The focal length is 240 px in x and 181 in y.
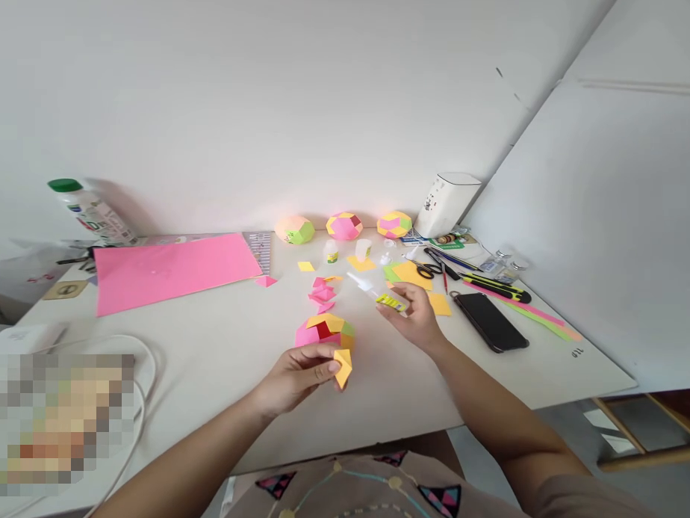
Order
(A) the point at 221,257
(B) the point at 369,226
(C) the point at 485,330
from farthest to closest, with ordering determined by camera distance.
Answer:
(B) the point at 369,226 → (A) the point at 221,257 → (C) the point at 485,330

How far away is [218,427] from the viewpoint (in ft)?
0.82

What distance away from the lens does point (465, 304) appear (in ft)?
1.57

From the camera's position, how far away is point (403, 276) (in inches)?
21.80

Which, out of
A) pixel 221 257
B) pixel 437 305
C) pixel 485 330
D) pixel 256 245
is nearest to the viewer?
pixel 485 330

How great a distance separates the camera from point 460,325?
447mm

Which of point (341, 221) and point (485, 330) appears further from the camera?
point (341, 221)

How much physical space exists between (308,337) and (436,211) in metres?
0.51

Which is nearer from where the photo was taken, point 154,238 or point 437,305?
point 437,305

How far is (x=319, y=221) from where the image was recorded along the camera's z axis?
0.62 meters

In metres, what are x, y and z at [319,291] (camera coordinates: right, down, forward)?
(-0.054, 0.089, 0.493)

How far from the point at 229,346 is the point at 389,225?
0.49m

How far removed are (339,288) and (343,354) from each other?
0.25 meters

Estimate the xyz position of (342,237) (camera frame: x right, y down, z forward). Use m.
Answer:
(-0.007, -0.073, 0.626)

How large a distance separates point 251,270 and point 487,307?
514 mm

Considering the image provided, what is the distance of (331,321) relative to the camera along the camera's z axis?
0.35 meters

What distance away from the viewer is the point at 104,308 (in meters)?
0.44

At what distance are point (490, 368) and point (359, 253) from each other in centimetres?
37.9

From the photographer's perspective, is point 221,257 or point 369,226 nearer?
point 221,257

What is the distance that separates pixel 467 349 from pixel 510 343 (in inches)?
3.27

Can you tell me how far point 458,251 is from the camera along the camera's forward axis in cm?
65.5

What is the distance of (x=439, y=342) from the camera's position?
0.33 m

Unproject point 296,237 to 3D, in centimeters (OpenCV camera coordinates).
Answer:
(-11.6, -6.8, 57.2)
